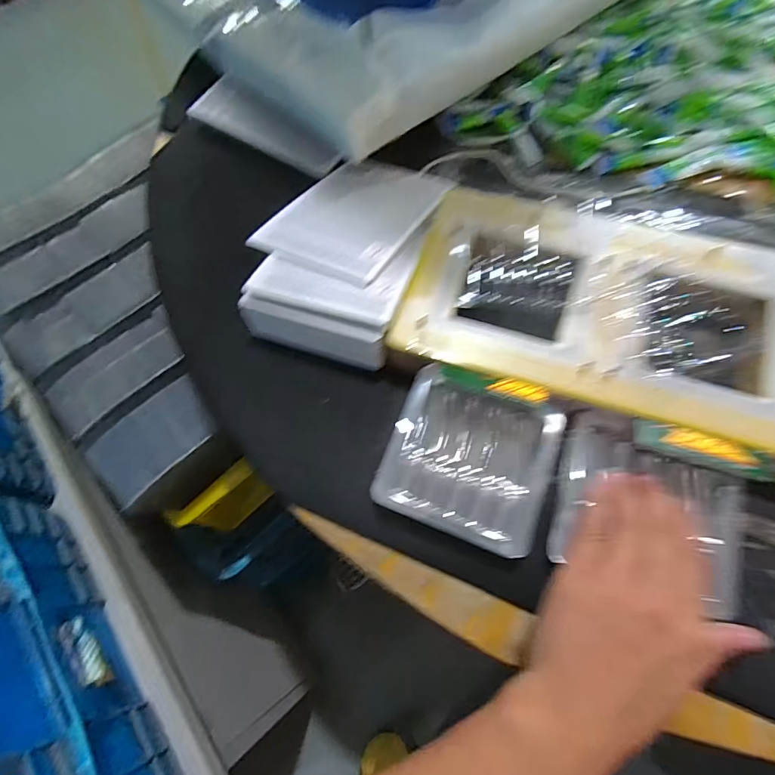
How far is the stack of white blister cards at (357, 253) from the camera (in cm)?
37.5
